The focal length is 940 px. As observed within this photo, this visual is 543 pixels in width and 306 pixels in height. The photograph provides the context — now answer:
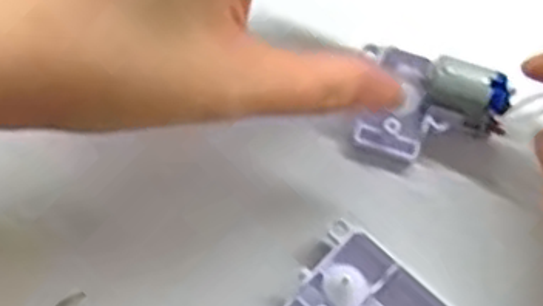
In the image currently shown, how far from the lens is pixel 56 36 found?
238 millimetres

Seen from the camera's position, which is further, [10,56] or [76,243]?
[76,243]

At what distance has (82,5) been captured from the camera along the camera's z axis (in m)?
0.239

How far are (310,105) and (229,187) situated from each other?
0.059 m

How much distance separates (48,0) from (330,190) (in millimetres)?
119

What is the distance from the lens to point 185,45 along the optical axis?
24.6cm

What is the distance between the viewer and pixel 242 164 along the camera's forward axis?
0.319 metres

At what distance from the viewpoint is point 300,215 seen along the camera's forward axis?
31.2 cm

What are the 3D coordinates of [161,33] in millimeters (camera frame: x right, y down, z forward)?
(-28, -31, 242)

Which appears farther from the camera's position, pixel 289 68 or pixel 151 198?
pixel 151 198

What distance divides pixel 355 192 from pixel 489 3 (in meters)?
0.098

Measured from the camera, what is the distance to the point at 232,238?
30.9 centimetres

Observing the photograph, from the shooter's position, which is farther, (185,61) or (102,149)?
(102,149)

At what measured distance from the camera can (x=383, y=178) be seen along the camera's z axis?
31.8 centimetres

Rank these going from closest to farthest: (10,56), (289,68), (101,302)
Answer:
(10,56)
(289,68)
(101,302)

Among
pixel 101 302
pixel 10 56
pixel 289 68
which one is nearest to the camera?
pixel 10 56

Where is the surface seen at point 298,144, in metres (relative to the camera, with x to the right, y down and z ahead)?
(0.009, -0.003, 0.321)

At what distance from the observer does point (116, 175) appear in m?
0.318

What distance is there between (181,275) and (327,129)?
0.071 m

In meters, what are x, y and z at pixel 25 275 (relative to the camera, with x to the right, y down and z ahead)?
(-0.080, 0.040, 0.301)

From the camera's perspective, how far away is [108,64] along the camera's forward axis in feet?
0.786

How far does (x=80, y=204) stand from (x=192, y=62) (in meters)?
0.090
